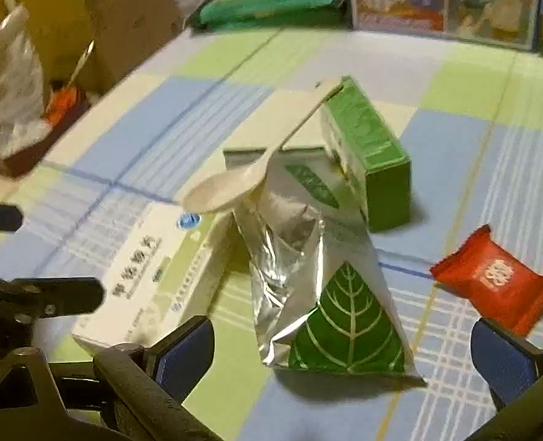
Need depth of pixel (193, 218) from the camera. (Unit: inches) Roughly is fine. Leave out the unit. 13
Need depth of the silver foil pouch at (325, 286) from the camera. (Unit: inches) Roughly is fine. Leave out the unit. 9
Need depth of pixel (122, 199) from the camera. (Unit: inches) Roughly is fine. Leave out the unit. 15
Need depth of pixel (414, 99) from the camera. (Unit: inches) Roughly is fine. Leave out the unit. 16
